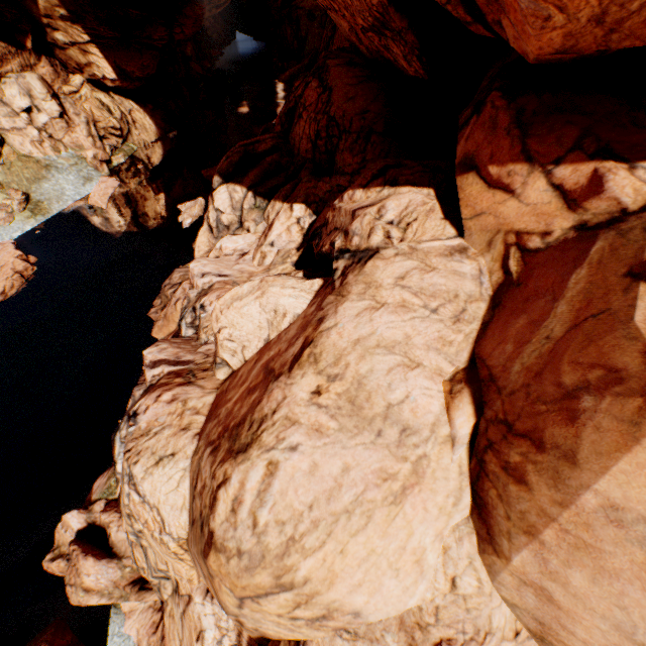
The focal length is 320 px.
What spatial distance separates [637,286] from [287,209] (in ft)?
37.6

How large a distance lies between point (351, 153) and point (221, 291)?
284 inches

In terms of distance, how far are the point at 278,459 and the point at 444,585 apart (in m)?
2.72

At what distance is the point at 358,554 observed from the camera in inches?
167

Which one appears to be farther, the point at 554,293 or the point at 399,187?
the point at 399,187

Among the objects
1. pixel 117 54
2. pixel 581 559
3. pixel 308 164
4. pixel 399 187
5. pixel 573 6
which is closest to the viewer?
pixel 581 559

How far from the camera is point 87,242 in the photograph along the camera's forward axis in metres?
20.7

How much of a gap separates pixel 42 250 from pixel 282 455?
2392cm

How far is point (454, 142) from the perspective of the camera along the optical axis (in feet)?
42.7

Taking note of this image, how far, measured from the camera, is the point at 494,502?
4.22 metres

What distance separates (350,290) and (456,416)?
113 inches

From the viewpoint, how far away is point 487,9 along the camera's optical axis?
589 centimetres

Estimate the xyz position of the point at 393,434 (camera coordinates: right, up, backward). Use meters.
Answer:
(1.03, -1.64, -4.75)

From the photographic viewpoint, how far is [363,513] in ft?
14.3

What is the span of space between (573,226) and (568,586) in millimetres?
4860

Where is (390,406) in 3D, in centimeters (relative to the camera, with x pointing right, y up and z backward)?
(103, -127, -494)

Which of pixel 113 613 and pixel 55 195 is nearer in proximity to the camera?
pixel 113 613

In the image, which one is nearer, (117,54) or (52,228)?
(52,228)

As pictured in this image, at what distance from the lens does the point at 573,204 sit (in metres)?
5.20

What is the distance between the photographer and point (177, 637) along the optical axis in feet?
25.6

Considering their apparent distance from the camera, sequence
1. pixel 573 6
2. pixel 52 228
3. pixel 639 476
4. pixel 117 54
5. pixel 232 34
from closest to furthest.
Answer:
pixel 639 476 → pixel 573 6 → pixel 52 228 → pixel 117 54 → pixel 232 34

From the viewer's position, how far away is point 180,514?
594 centimetres

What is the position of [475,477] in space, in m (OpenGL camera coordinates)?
(2.15, -2.18, -4.54)
